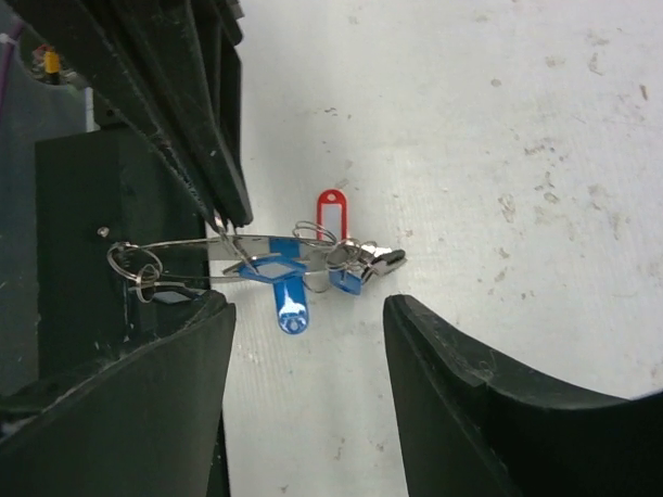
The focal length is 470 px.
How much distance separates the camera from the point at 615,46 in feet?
1.217

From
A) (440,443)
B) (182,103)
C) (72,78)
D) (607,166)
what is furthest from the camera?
(72,78)

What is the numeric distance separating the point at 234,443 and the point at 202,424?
243 millimetres

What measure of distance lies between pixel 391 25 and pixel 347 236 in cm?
18.1

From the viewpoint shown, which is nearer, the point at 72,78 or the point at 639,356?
the point at 639,356

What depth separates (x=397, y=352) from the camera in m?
0.127

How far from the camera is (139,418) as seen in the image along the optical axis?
0.070 metres

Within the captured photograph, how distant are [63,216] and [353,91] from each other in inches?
9.91

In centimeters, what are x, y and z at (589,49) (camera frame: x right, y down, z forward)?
(20.2, -15.6, 37.2)

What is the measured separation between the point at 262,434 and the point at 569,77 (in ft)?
1.159

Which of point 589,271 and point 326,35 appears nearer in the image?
point 589,271

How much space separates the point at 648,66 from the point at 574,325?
0.690 ft

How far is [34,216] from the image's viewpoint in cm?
36.9

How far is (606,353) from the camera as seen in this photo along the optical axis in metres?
0.326

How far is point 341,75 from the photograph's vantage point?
379 millimetres

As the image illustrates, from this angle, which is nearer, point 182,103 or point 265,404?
point 182,103

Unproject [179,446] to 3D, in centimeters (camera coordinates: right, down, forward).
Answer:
(-2.9, 3.8, 9.0)

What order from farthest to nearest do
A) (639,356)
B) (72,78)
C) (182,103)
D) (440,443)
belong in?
1. (72,78)
2. (639,356)
3. (182,103)
4. (440,443)

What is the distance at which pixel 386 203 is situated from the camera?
356mm

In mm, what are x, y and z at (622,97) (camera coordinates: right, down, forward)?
(221, -115, 362)

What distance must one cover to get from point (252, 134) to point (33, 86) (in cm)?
20.2

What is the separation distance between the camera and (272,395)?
13.12 inches

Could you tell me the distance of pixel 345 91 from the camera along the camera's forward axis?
0.376 metres
